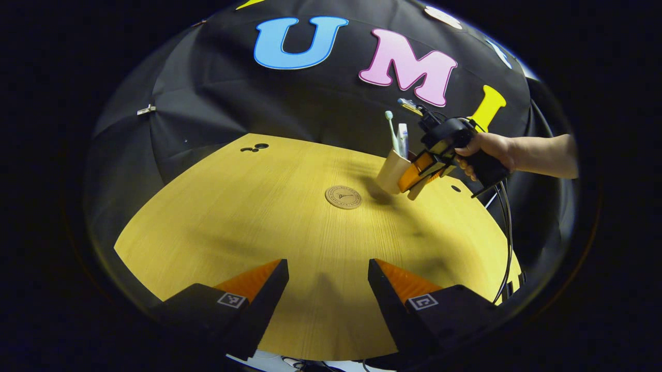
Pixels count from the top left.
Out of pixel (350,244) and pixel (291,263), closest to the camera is pixel (291,263).
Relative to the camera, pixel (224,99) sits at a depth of 484 millimeters.
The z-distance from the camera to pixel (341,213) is 341 millimeters.
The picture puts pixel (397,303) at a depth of 73 millimeters.
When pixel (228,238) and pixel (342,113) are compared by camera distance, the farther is pixel (342,113).
